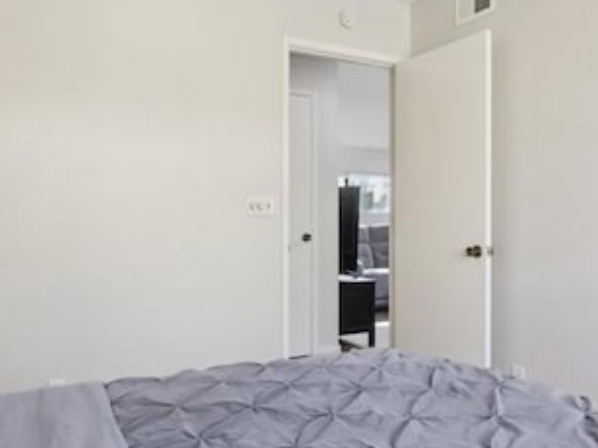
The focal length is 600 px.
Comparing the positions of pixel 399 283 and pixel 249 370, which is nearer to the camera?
pixel 249 370

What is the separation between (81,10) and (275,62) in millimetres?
1048

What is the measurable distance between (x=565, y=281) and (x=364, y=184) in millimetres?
6555

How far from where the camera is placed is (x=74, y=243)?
9.75ft

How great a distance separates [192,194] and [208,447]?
2.14 m

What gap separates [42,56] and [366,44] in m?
1.90

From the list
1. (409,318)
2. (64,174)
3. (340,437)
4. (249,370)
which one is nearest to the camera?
(340,437)

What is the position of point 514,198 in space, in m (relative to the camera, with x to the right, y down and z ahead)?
(1.16, -0.14, 3.16)

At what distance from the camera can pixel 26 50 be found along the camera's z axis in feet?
9.51

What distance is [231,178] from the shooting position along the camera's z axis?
336 cm

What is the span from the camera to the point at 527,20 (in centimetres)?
309

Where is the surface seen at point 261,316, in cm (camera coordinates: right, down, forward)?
(-21, 53, 342)

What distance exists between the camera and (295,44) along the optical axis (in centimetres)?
357

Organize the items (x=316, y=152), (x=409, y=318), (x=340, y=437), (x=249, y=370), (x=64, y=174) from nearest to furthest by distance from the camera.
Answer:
(x=340, y=437)
(x=249, y=370)
(x=64, y=174)
(x=409, y=318)
(x=316, y=152)

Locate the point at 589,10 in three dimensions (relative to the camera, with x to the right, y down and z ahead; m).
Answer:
(1.37, -1.00, 2.76)

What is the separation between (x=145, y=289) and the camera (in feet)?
10.3

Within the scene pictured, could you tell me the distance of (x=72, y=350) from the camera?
2.96m

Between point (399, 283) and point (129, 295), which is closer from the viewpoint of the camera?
point (129, 295)

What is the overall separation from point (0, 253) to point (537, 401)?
241 centimetres

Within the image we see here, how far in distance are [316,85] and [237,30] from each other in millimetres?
1588

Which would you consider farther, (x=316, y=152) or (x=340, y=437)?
(x=316, y=152)

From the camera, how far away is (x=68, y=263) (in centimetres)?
296

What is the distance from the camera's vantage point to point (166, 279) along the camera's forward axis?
318 centimetres
